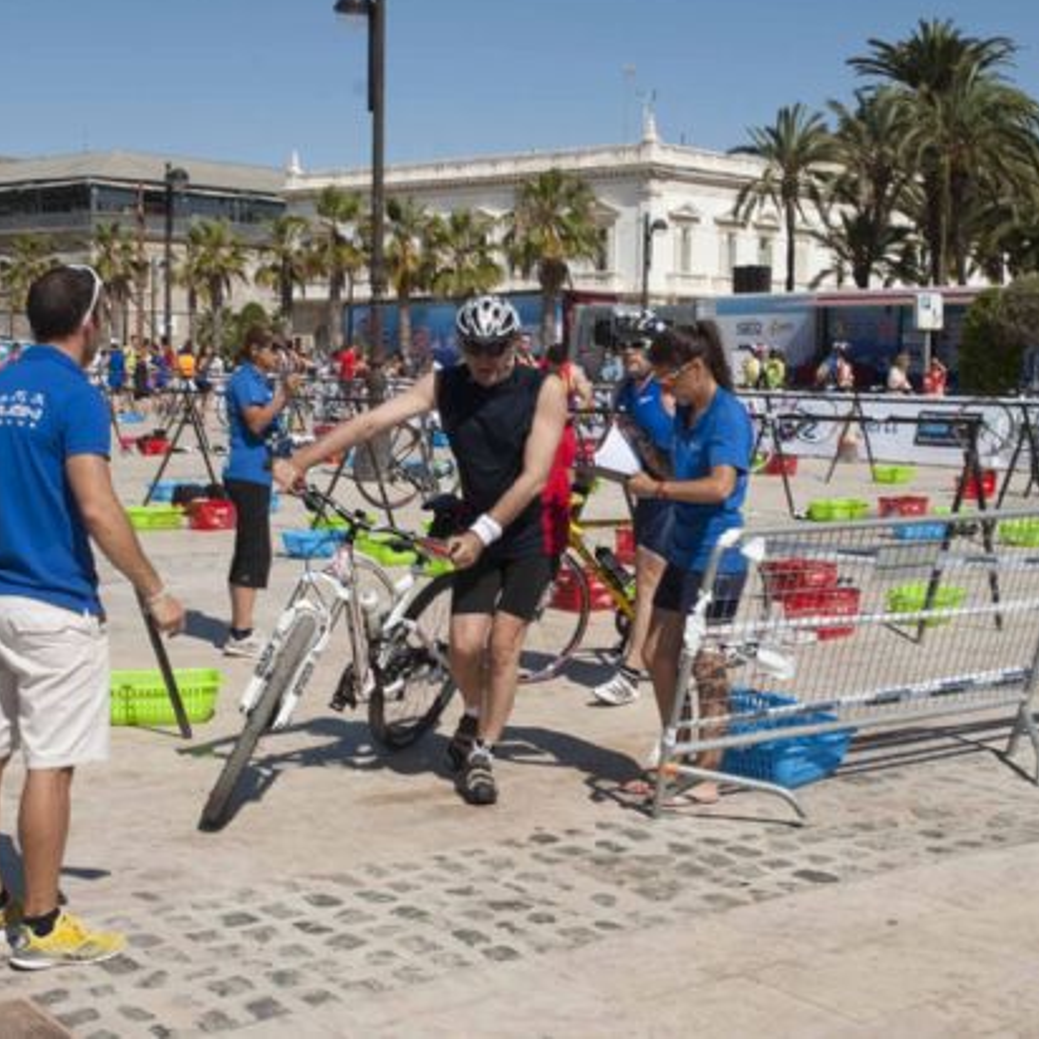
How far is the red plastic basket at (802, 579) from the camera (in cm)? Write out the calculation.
Edge pixels: (764, 582), (838, 572)
Real size ≈ 28.7 cm
Size in pixels = sqrt((838 - 764)^2 + (582 - 572)^2) = 75 px
Focal length ≈ 1700 px
Distance from the camera = focal length * real size / size in pixels = 1700 * 28.7 / 75 = 650.5 cm
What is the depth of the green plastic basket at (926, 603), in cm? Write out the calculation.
Edge pixels: (886, 595), (964, 601)
Real size ≈ 33.4 cm
Size in pixels = sqrt((964 - 886)^2 + (601 - 595)^2) = 78 px
Distance from the camera = focal length * real size / size in pixels = 1700 * 33.4 / 78 = 727.9 cm
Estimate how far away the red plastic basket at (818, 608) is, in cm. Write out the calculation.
Edge pixels: (784, 607), (859, 607)
Real size ≈ 30.1 cm
Size in pixels = 859 - 784 = 75 px
Distance from the camera = focal length * real size / size in pixels = 1700 * 30.1 / 75 = 682.3 cm
